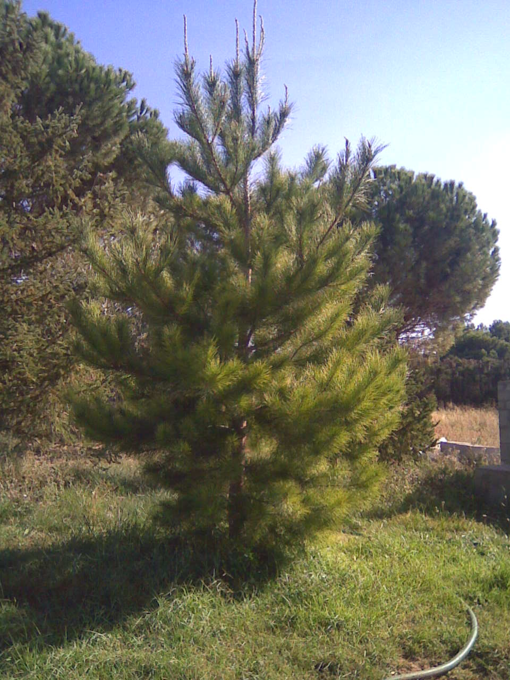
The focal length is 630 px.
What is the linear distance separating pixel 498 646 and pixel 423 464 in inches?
184

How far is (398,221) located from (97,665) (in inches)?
539

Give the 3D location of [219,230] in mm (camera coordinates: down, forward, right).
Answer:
(-848, 4906, -279)

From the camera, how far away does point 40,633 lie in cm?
367

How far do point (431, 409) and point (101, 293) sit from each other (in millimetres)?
5655

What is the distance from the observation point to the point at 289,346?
478cm

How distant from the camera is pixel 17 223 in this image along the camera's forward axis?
769 centimetres

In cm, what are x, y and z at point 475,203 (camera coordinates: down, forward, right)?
(-356, 1645, 574)

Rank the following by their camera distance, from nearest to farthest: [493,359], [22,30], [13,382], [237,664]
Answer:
[237,664] → [13,382] → [22,30] → [493,359]

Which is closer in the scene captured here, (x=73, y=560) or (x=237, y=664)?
(x=237, y=664)

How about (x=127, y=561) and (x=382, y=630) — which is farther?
(x=127, y=561)

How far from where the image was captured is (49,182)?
909 centimetres

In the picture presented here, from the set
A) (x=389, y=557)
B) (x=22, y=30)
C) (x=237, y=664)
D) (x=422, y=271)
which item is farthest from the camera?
(x=422, y=271)

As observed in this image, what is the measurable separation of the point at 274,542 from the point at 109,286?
2.17 metres

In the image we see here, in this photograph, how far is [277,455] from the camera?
4445mm

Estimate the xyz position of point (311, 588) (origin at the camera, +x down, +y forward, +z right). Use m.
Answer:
(1.71, 4.33, 0.39)

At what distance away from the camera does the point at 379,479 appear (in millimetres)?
4680

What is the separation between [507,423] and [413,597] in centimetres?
394

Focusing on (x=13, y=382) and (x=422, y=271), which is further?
(x=422, y=271)

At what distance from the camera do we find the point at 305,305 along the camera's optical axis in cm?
462

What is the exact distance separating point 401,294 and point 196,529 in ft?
39.3

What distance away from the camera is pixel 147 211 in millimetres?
8555

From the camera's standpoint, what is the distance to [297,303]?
15.1ft
